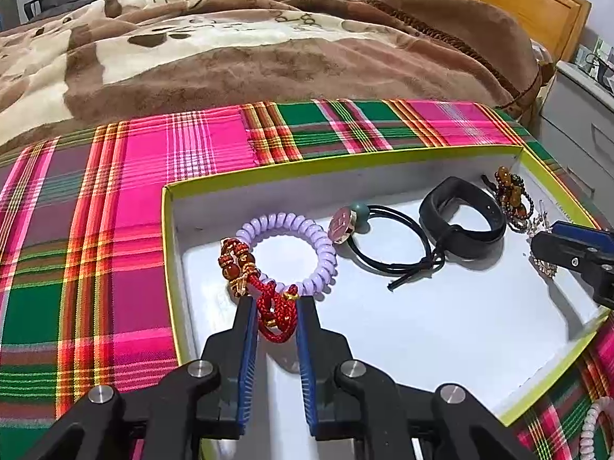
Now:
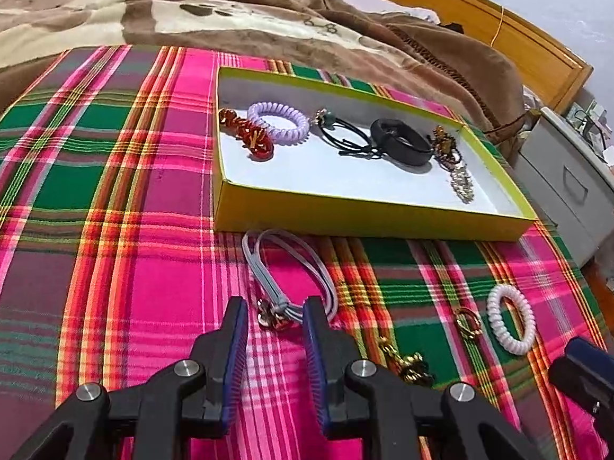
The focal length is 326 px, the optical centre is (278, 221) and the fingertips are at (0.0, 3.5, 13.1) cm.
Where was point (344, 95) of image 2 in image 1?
[374, 165]
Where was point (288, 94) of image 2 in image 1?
[292, 190]
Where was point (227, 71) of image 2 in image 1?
[193, 181]
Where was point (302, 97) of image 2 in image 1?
[312, 191]
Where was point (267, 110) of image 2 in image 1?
[261, 233]
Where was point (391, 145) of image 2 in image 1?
[460, 242]
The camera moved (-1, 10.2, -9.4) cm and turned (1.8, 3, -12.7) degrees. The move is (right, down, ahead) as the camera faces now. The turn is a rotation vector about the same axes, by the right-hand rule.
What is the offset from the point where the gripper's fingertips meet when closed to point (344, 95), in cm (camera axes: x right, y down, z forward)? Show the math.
In image 1: (374, 165)
Lens distortion: too large to triangulate
Estimated depth ≈ 28.2 cm
Right of the camera ≈ 6.1 cm
Down from the camera ≈ -11.7 cm
From the fingertips = (right, down, depth) − fingertips = (6.1, -11.7, 28.2) − (0.0, 3.5, 13.1) = (6.1, -15.2, 15.1) cm
Would the fingertips close on that exact spot? no
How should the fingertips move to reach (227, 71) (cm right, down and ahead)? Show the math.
In image 1: (193, 181)
Lens distortion: too large to triangulate
Estimated depth ≈ 24.7 cm
Right of the camera ≈ -4.2 cm
Down from the camera ≈ -12.4 cm
From the fingertips = (right, down, depth) − fingertips = (-4.2, -12.4, 24.7) − (0.0, 3.5, 13.1) = (-4.2, -15.9, 11.6) cm
Would the fingertips close on that exact spot? no
